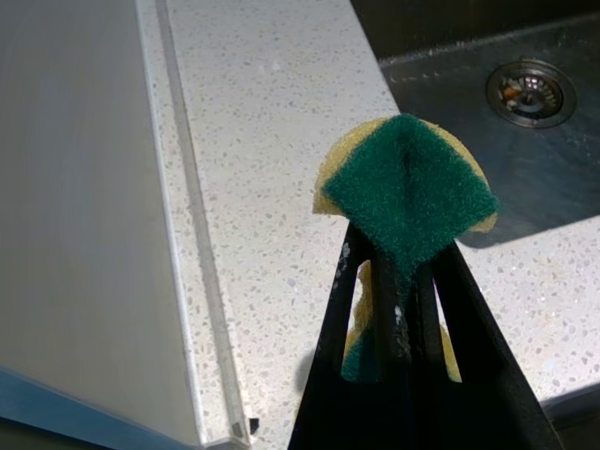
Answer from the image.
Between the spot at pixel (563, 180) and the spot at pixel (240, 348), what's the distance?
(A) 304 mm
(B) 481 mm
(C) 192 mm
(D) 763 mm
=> (B)
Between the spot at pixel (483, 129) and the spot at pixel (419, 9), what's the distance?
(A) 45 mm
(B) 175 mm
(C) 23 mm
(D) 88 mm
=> (B)
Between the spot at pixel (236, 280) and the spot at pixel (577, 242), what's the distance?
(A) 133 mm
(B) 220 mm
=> (B)
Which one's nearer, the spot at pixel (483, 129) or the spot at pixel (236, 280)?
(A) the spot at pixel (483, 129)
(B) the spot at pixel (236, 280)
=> (B)
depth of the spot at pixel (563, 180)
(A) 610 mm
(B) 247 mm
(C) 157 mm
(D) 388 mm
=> (A)
